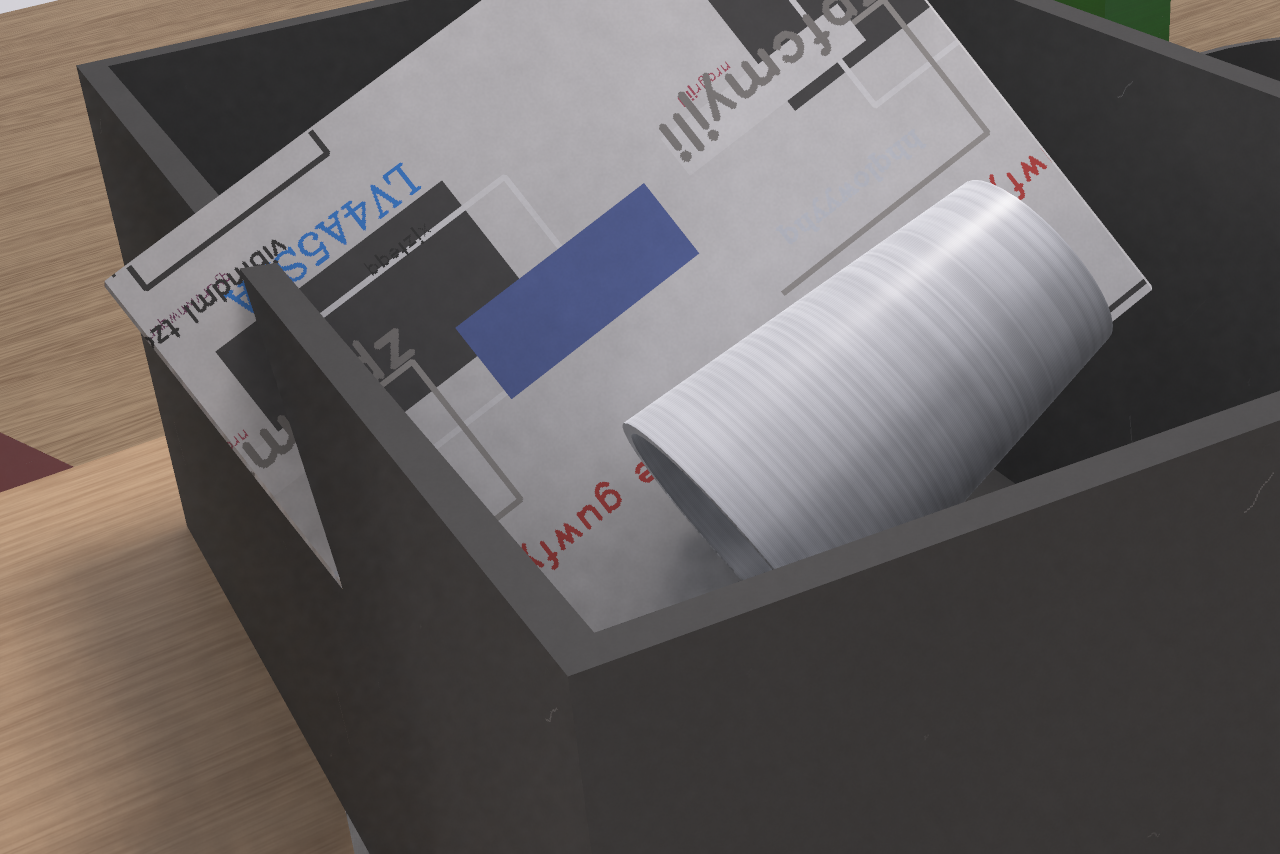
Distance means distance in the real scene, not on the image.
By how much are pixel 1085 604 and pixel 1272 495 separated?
42mm

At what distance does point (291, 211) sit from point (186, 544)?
25.3cm

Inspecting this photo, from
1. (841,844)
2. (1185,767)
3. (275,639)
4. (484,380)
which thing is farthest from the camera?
(275,639)

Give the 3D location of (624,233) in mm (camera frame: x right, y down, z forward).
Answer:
(-4, -46, 454)

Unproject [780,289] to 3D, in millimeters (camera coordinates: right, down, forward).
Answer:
(33, -33, 456)

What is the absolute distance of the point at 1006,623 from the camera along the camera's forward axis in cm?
33.1

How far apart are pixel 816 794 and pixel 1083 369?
0.976ft

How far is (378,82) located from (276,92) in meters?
0.183

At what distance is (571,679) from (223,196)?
0.198 m

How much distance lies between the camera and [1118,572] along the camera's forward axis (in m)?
0.338

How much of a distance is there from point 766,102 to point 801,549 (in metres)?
0.126

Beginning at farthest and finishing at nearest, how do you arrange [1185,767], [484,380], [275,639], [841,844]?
[275,639]
[484,380]
[1185,767]
[841,844]

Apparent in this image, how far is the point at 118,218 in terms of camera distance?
24.09 inches

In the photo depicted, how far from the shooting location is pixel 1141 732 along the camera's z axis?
1.177 feet

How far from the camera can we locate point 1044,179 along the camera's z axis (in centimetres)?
46.4

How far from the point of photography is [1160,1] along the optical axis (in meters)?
3.149

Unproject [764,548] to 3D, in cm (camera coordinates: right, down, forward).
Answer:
(2.5, 2.4, 38.4)

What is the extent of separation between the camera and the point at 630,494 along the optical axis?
449 millimetres

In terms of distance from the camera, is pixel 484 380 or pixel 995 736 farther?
pixel 484 380

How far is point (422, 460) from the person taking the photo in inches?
14.03

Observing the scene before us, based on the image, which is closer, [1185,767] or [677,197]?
[1185,767]

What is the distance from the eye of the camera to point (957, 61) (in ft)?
1.523
